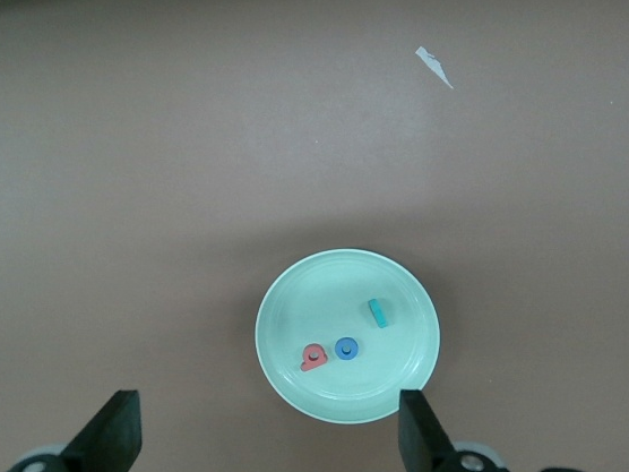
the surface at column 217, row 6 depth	45 cm
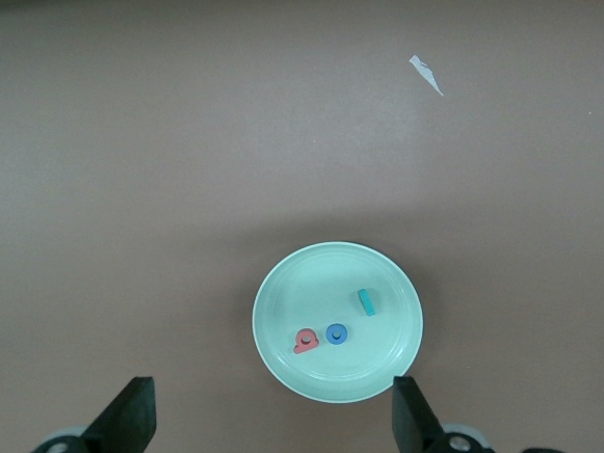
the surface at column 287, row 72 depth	46 cm
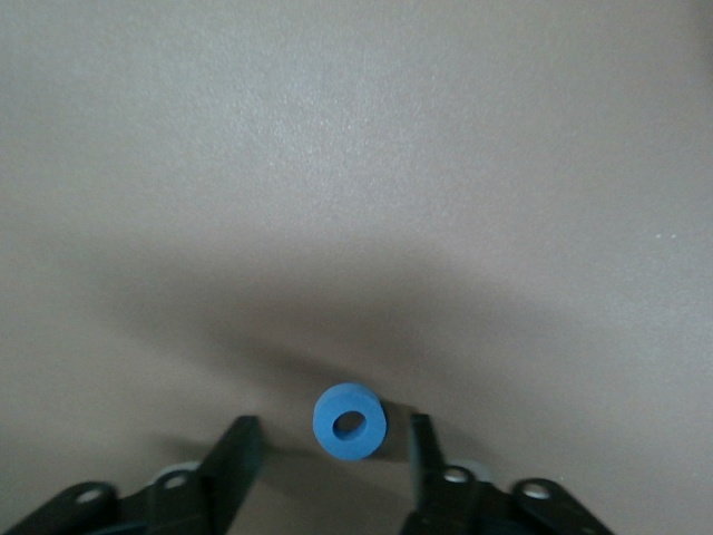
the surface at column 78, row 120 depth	14 cm
